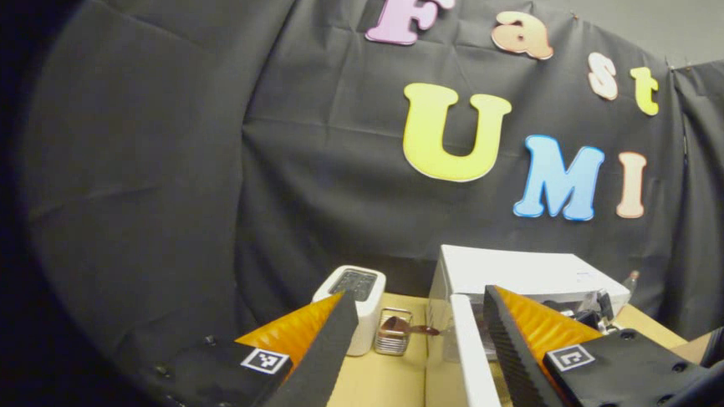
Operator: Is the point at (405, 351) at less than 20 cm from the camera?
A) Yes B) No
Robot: B
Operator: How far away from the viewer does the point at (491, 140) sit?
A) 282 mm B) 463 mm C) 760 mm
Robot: C
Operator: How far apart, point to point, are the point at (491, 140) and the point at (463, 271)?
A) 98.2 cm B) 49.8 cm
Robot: B
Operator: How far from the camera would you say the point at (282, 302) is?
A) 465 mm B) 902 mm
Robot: B
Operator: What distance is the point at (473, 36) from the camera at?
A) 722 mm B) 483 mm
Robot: A
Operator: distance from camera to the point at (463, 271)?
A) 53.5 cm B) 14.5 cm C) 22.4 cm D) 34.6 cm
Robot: A
